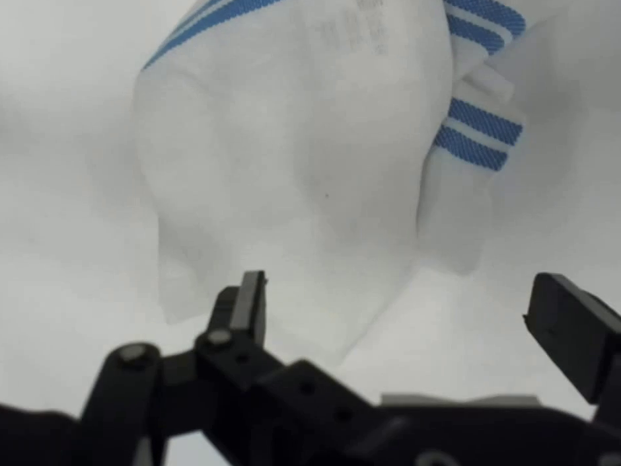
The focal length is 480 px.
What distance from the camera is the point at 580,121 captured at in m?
0.268

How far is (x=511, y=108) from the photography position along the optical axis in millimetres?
268

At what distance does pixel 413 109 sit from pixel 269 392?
208mm

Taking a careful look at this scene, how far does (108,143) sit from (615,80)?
30.1cm

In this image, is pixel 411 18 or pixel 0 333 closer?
pixel 411 18

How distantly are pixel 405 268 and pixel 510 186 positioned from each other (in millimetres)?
80

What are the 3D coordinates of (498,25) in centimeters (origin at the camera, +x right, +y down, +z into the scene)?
(9.6, -10.6, 24.9)

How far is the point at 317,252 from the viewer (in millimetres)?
304

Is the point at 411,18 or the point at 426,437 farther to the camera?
the point at 411,18

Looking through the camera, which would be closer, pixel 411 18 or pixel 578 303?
pixel 578 303

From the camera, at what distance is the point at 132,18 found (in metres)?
0.284

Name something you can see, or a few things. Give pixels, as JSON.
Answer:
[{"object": "cloth", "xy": [290, 140]}]

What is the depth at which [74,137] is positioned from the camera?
32.1 centimetres

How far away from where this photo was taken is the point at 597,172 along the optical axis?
0.911ft

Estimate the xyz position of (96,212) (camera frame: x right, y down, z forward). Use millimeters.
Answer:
(-151, -14, 341)

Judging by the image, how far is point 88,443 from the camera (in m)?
0.082

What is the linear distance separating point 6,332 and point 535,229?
41.3 cm

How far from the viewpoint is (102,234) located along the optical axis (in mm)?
348
